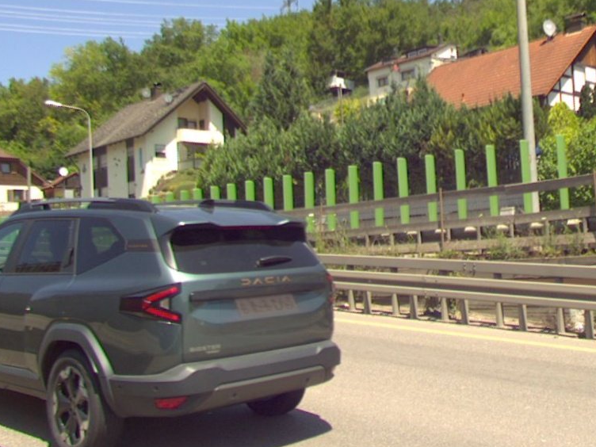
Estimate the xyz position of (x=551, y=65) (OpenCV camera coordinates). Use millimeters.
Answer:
(11948, -7229, 35919)

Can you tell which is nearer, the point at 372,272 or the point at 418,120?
the point at 372,272

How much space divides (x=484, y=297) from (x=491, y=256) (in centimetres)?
42

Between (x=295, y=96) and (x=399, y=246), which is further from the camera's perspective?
(x=295, y=96)

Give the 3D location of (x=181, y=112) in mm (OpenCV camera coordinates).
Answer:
(-9797, -9376, 70713)

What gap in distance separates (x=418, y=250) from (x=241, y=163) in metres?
26.3

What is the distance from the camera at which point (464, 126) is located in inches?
867

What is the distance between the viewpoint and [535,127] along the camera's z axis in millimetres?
21113

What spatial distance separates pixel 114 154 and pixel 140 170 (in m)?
4.74

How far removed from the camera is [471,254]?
426 centimetres

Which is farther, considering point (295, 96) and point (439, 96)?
point (295, 96)

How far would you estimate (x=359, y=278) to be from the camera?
369cm

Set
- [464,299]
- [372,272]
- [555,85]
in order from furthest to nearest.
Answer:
[555,85] → [464,299] → [372,272]

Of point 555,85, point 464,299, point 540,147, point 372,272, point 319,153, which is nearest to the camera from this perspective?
point 372,272

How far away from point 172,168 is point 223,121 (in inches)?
269

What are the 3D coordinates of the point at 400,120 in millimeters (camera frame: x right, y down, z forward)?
(3196, -3063, 24026)

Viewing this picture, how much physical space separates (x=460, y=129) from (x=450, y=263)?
19.0 metres

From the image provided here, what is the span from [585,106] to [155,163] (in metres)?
41.0

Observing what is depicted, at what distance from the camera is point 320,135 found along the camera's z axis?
27.3 metres

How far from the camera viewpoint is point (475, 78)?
4022 centimetres

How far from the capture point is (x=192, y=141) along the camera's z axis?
222ft

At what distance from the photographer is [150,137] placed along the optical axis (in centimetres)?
6645

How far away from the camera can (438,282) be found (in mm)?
3886
